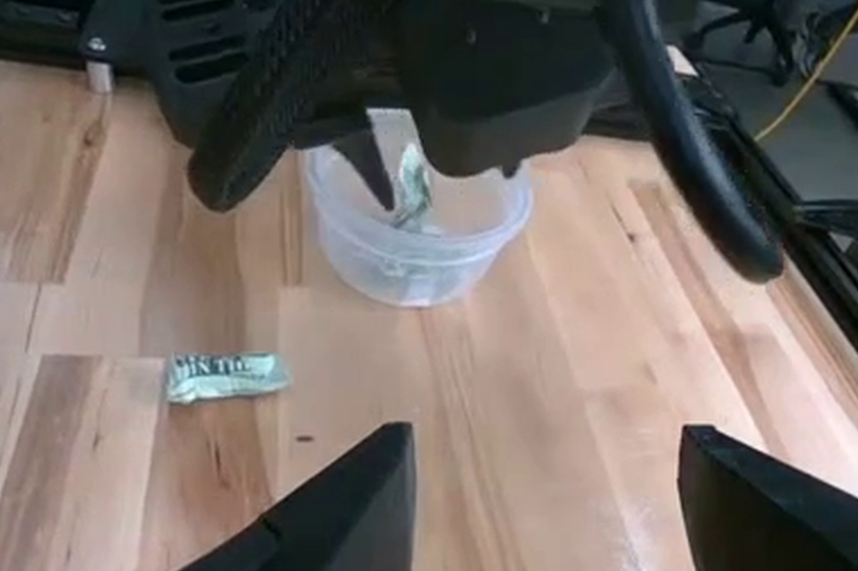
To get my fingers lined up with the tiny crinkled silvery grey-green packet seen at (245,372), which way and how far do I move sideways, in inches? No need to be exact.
Left: 4 in
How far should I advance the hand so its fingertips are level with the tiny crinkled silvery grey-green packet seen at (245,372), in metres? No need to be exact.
Roughly 0.17 m
